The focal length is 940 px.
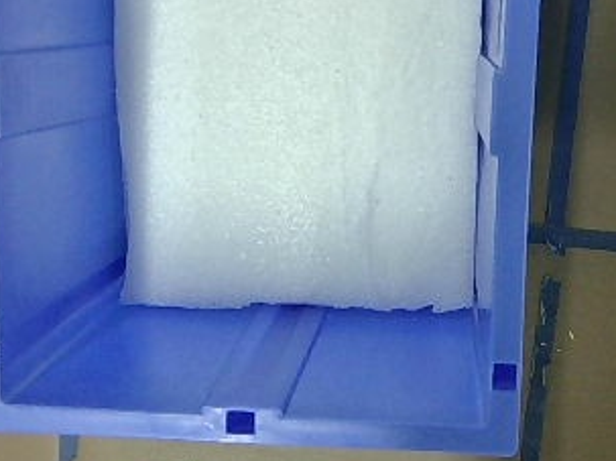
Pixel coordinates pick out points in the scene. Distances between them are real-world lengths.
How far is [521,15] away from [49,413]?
0.227 m

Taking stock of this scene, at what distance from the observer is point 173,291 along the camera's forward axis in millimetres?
459

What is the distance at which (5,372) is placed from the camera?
0.370m

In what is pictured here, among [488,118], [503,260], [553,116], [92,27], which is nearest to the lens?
[503,260]

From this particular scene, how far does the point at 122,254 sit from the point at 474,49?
0.196 metres

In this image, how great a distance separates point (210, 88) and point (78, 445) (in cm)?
21.2

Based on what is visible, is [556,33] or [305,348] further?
[556,33]

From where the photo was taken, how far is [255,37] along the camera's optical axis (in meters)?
0.431

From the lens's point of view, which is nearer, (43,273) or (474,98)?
(43,273)

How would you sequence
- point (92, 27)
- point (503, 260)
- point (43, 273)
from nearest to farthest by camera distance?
point (503, 260) < point (43, 273) < point (92, 27)

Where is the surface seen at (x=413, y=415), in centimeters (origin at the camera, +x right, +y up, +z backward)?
(4.0, -6.9, -35.7)

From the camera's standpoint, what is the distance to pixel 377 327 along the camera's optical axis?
438 mm

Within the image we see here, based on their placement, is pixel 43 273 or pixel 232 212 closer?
pixel 43 273

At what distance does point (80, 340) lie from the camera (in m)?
0.422

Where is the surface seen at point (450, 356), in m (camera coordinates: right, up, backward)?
(0.061, -0.054, -0.406)

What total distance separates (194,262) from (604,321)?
0.207m

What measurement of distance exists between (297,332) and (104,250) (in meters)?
0.098

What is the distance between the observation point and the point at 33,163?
381mm

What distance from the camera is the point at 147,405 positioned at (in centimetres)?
37.1

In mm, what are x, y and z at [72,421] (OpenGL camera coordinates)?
(-87, -70, -368)

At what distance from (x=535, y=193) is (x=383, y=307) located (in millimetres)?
96

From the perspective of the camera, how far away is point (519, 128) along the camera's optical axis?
1.071ft

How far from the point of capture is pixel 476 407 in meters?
0.361
